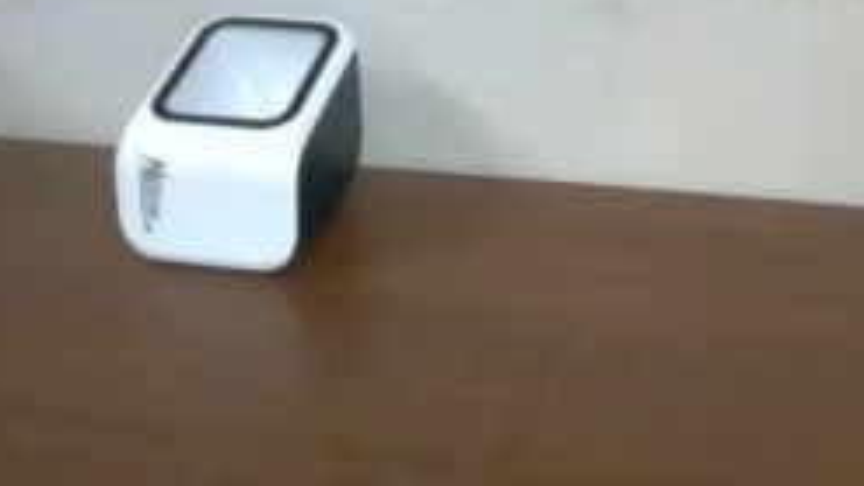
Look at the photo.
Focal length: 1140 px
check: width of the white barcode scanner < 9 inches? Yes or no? Yes
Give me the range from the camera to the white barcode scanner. 20.2 inches
